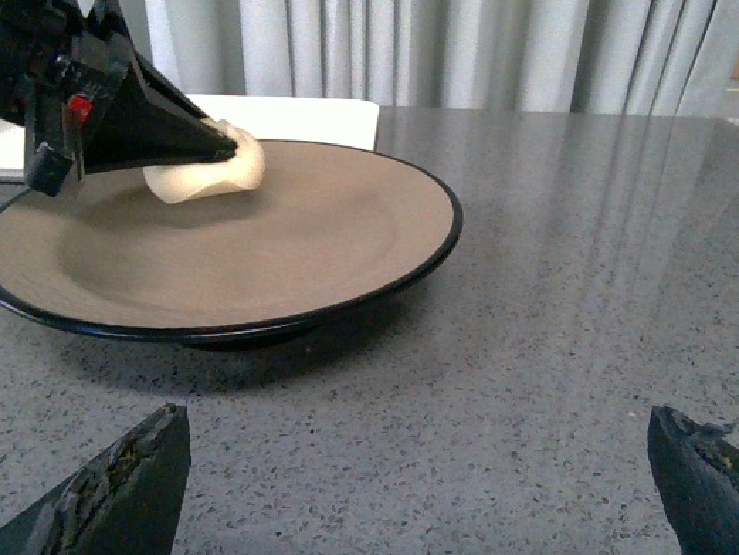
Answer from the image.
The camera sees the surface at [294, 249] at a depth of 12.0 in.
In this image, the depth of the surface at [637, 23] is roughly 25.2 in.
Measured point to point, the surface at [105, 216] and the surface at [535, 494] are 9.7 in apart.
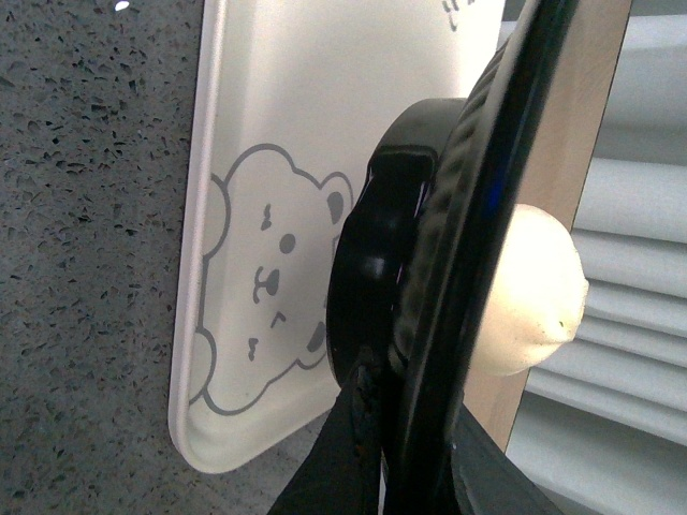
The camera sees the surface at [281, 114] at a depth of 6.5 in.
In this image, the depth of the surface at [295, 160] is roughly 7.0 in.
Measured point to point, the surface at [281, 114] and the surface at [609, 413] are 13.5 in apart.
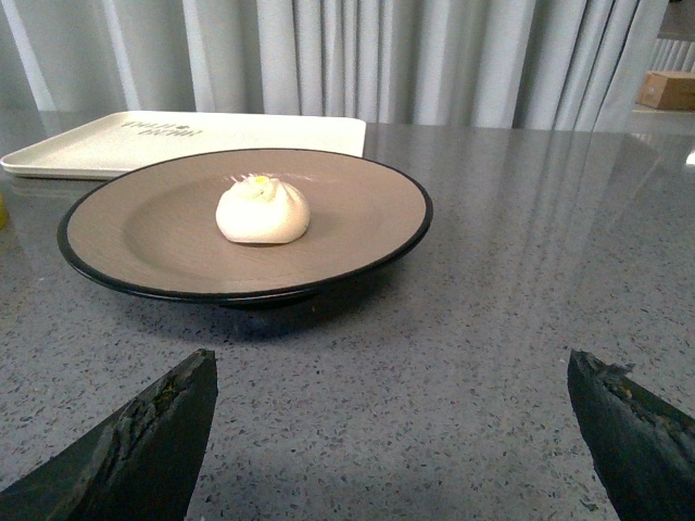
The camera sees the surface at [479, 342] at a depth of 9.2 in.
In this image, the depth of the surface at [248, 372] is roughly 8.3 in.
Measured point to point, the surface at [479, 342] and the surface at [381, 99] are 21.2 in apart.
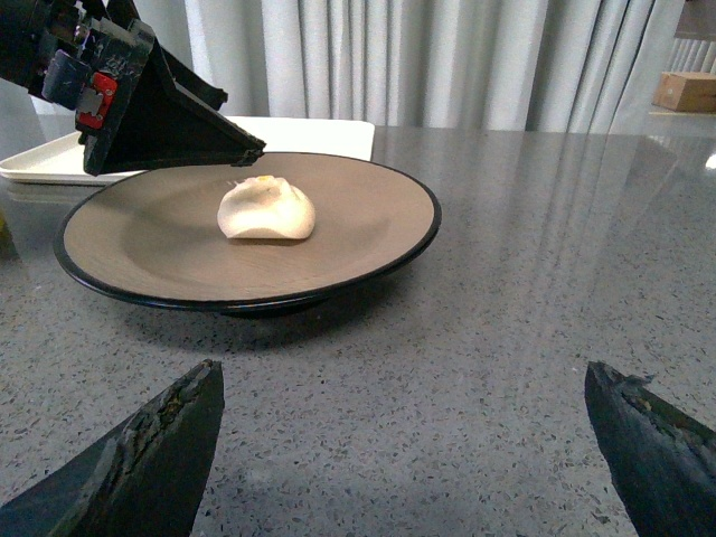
The camera sees the surface at [324, 35] at a depth of 24.7 in.
In this image, the depth of the surface at [225, 333] is roughly 9.5 in.
Measured point to point, the surface at [311, 440] and the surface at [324, 35] are 23.8 in apart.
